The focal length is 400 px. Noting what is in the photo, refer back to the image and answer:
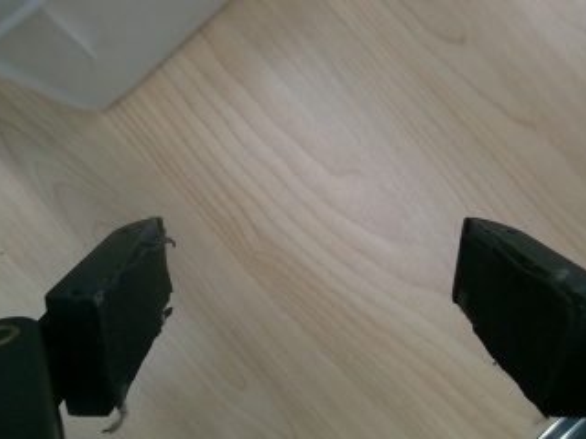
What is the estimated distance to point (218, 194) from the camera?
0.217m

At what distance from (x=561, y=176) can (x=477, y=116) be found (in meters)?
0.063

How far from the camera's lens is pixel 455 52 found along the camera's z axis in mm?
227

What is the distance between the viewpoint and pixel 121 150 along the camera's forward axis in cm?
21.0

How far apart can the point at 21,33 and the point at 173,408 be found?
196 mm

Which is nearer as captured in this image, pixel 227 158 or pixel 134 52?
pixel 134 52

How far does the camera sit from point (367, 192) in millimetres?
226

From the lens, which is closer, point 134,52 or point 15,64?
point 15,64

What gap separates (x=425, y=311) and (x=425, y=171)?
82 millimetres

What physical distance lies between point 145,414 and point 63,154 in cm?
15.0

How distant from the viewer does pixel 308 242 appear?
0.224 metres

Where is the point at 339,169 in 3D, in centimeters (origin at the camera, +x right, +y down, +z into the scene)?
(2.6, -2.8, 22.4)

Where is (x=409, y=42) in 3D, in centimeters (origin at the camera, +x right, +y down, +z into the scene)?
(6.5, -9.9, 22.4)

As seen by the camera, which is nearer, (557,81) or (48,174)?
(48,174)

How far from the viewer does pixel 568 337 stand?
6.5cm

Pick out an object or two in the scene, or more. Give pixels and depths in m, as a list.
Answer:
- bin (66, 46): 0.132 m

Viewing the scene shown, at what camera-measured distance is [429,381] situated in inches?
9.37

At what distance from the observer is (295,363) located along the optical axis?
22.8 centimetres
